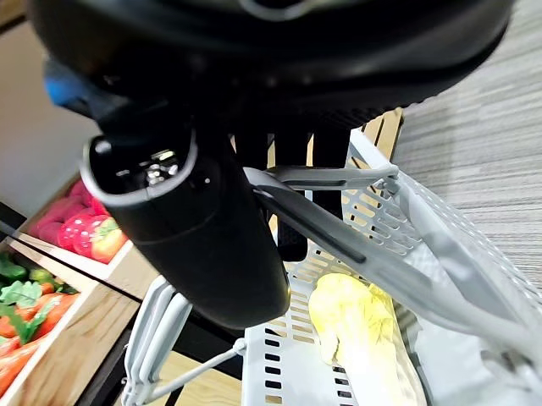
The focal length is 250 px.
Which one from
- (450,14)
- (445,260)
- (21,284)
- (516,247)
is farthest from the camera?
(516,247)

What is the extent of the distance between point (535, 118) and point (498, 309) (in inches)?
39.67

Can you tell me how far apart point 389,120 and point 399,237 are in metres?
0.980

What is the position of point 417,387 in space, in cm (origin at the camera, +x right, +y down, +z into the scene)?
(13.4, 16.3, 23.3)

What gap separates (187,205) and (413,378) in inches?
11.31

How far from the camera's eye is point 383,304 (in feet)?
0.933

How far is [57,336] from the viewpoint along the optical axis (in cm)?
26.5

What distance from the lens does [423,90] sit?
53 millimetres

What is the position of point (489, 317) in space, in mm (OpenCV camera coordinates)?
(82, 40, 95)

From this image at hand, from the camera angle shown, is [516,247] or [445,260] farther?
[516,247]

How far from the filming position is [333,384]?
28.1 cm

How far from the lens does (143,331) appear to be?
0.497 feet

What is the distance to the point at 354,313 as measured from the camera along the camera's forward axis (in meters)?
0.286

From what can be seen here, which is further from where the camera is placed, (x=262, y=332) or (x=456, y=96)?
(x=456, y=96)

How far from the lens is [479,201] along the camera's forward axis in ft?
2.381

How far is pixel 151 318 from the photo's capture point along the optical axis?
14.3 cm

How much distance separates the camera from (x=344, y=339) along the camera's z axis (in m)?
0.286

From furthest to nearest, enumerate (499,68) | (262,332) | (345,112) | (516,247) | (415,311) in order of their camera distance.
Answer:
(499,68), (516,247), (262,332), (415,311), (345,112)

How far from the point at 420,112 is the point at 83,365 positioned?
4.397 feet

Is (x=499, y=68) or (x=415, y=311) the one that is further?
(x=499, y=68)

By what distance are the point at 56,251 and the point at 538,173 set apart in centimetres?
110.9

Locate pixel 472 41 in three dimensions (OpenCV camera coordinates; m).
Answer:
(0.036, -0.030, 0.045)

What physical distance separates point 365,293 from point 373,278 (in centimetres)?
23.3
